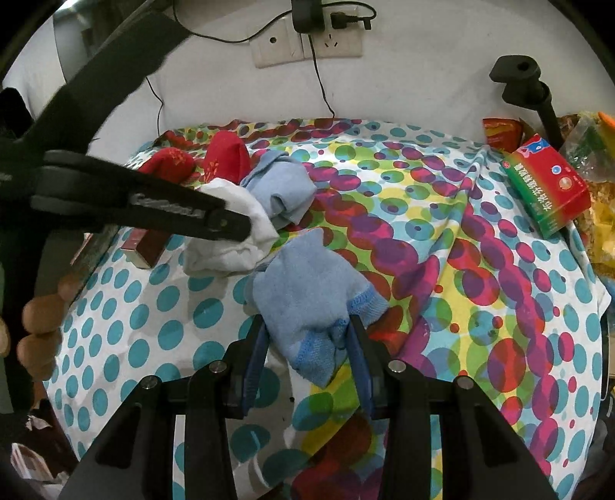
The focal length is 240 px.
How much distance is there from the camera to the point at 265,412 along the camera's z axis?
0.344 feet

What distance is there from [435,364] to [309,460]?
83 mm

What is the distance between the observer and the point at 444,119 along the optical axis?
0.855 ft

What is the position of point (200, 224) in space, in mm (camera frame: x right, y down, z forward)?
(-43, -15, 89)

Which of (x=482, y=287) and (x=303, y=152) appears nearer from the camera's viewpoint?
(x=482, y=287)

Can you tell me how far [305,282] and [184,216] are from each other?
58mm

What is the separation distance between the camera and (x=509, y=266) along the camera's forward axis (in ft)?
0.430

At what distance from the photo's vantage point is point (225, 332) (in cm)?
14.0

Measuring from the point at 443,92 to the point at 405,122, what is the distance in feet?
0.267

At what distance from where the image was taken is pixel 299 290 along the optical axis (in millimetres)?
105

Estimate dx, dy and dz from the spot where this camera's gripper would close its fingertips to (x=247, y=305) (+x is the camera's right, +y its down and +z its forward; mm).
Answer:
(-40, -8, 21)

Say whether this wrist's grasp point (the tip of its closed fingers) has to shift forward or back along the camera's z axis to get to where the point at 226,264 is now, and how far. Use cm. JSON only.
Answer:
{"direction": "forward", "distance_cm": 2.5}

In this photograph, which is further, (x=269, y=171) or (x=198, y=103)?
(x=198, y=103)

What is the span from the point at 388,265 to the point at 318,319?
0.244ft

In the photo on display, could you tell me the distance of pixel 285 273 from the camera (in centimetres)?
11.1

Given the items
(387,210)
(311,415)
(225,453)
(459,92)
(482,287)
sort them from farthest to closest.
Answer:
1. (459,92)
2. (387,210)
3. (482,287)
4. (311,415)
5. (225,453)

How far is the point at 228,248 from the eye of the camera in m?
0.151

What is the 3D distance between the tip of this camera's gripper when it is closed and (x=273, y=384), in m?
0.038

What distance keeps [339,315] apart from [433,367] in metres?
0.063

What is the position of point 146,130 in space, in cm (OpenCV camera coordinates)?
(-40.7, -33.1, 42.8)

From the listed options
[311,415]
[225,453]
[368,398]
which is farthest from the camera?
[311,415]

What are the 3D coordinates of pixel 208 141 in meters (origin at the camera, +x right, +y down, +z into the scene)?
(-0.191, -0.231, 0.386)

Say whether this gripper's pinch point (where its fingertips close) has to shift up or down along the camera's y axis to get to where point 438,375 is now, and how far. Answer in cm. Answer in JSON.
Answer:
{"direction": "down", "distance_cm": 2.4}

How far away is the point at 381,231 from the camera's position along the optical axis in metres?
0.172

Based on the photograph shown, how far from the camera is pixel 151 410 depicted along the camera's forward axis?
5.0 centimetres

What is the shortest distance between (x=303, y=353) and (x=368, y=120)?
0.338 metres

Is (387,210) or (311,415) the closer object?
(311,415)
